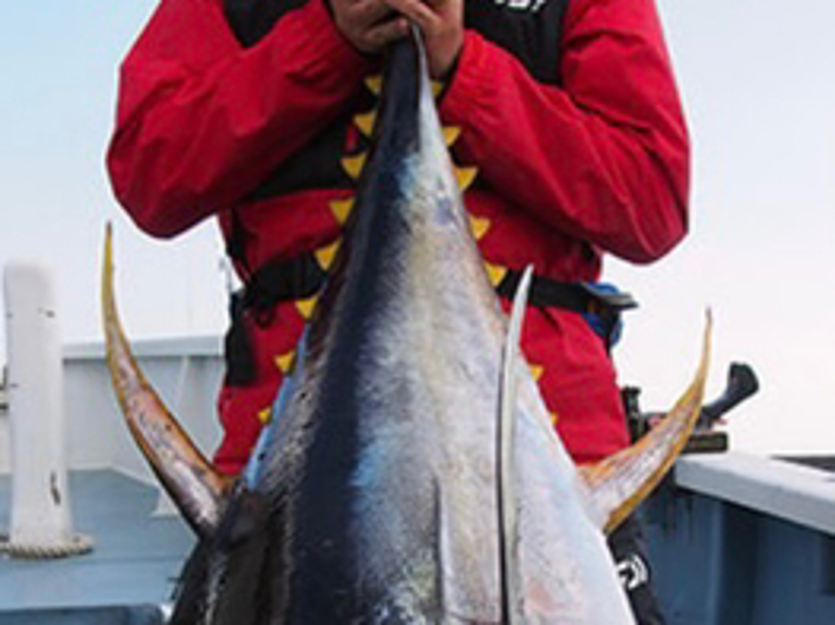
From the viewpoint of this photo, the red hooded jacket at <509, 103> is 7.7 ft away.
